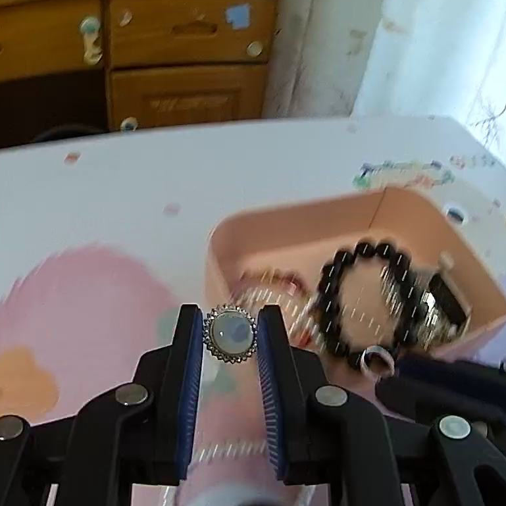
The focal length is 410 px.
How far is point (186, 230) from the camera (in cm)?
29.8
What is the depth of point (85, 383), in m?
0.205
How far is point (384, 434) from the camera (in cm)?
6.1
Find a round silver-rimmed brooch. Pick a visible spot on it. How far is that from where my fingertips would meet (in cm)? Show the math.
Where the fingertips would meet: at (222, 322), depth ~ 13.1 cm
Round silver-rimmed brooch: at (226, 327), depth ~ 12.0 cm
Forward = object depth - fingertip depth = 12.0 - 13.1 = -1.1 cm
Right of the fingertips ~ 0.1 cm
Down from the fingertips ~ -0.1 cm
Total distance = sqrt(forward**2 + right**2 + down**2) = sqrt((-1.1)**2 + 0.1**2 + (-0.1)**2) = 1.1 cm
